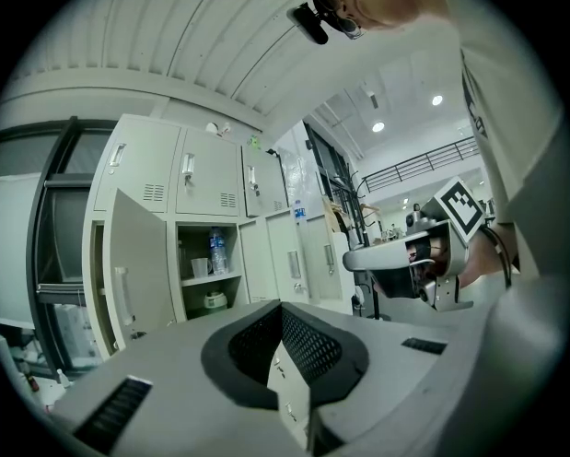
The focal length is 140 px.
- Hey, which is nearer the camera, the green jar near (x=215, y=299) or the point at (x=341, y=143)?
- The green jar near (x=215, y=299).
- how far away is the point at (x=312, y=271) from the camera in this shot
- 0.67 metres.
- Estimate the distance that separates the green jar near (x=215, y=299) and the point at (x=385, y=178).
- 6.80 metres.
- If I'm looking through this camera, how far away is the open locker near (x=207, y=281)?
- 0.48 metres.
